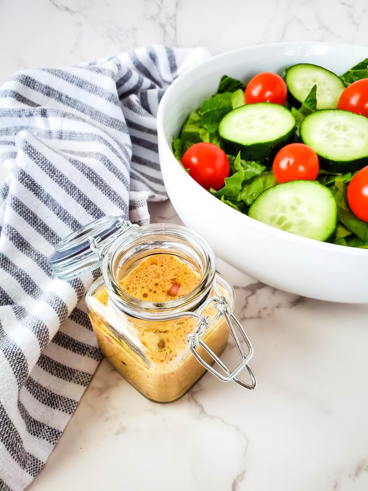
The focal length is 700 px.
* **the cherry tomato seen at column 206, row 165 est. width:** 1.1 inches
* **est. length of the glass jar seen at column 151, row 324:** 4.2 inches
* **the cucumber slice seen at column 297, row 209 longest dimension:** 1.6 inches
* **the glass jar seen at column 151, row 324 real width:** 2.7 inches
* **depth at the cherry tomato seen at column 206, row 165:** 14.7 inches
